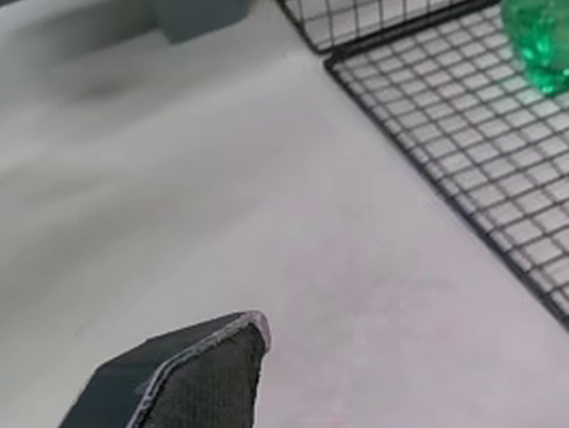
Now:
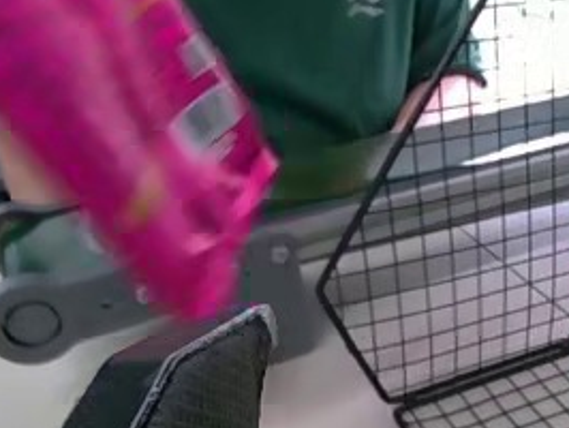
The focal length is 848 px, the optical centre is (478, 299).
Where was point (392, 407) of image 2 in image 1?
[322, 58]
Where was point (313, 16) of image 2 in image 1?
out of view
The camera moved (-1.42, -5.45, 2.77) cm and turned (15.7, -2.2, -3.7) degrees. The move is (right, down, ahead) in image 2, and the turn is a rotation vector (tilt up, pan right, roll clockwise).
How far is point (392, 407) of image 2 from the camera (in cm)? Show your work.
Same point in image 1: (322, 58)
Lens distortion: small
Corrected for the turn = (322, 58) rotated by (-15.7, 2.2, 3.7) degrees = (369, 289)
Disparity in y = 289 - 407 = -118 px
Pixels from centre = 289 - 299 = -10 px
Depth = (focal length · move down - pixels from centre · move ahead) / disparity = (848 · (-5.45) - (-10) · 2.77) / (-118) = (-4621.6 - (-27.7)) / (-118) = -4593.9 / (-118) = 38.9 cm
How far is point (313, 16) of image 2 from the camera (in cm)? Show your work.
Same point in image 1: out of view, so can't triangulate
Estimated depth ≈ 84.4 cm
